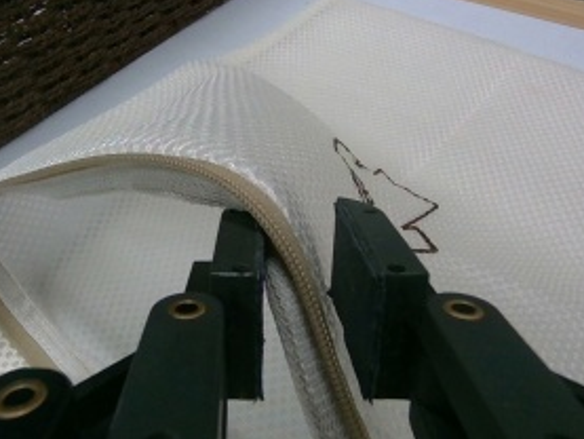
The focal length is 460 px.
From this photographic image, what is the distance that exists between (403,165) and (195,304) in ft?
0.613

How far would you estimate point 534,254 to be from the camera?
202 mm

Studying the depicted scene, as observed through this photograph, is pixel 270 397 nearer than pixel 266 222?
No

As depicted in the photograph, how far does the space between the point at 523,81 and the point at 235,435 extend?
254 millimetres

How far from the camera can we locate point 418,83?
0.282 meters

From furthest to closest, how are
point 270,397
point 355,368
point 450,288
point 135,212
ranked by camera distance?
point 135,212, point 450,288, point 270,397, point 355,368

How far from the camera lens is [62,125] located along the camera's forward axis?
0.271 meters

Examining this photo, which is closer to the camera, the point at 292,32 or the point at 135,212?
the point at 135,212

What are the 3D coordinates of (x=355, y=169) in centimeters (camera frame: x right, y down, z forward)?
(3.2, -2.5, 23.7)

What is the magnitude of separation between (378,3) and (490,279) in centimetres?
25.0

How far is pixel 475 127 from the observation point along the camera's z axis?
0.839 feet

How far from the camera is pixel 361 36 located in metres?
0.318

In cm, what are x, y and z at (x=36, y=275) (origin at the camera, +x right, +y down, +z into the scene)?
(-11.0, 2.4, 19.0)

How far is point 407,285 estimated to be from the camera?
2.93 inches

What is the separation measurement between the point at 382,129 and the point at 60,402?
0.748 ft

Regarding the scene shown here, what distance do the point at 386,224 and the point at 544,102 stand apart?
0.226 m

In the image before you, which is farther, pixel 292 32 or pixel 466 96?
pixel 292 32

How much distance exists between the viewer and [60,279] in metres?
0.196

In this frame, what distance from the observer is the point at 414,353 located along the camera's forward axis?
77 millimetres

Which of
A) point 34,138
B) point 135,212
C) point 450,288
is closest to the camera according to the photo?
point 450,288

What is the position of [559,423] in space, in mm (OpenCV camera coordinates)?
(29, 22, 51)

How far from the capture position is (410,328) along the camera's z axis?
0.252 feet

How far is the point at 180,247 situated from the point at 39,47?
151mm
